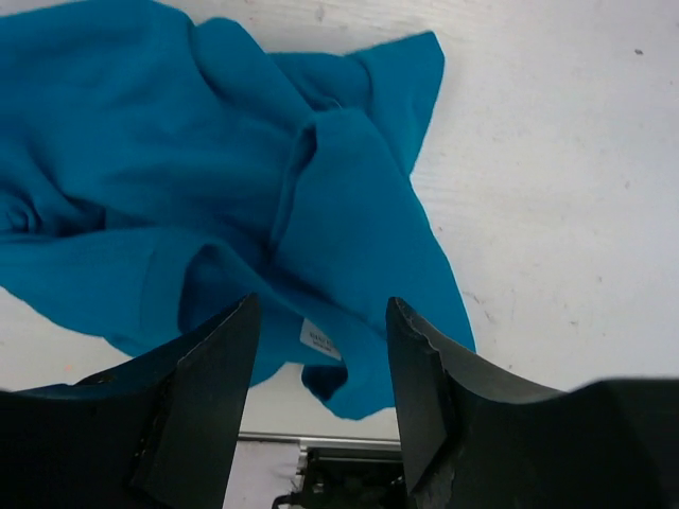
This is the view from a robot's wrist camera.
From where the picture was taken, point <29, 146> is about 16.2cm away.
Point <607, 269> is at a depth of 27.2cm.
The offset in depth of point <556, 380> relative to point <421, 451> is 23.1cm.
Point <633, 158> sits 23.6cm from the camera.
Of point <177, 173> and point <620, 285>, the one nearer the lens is point <177, 173>.
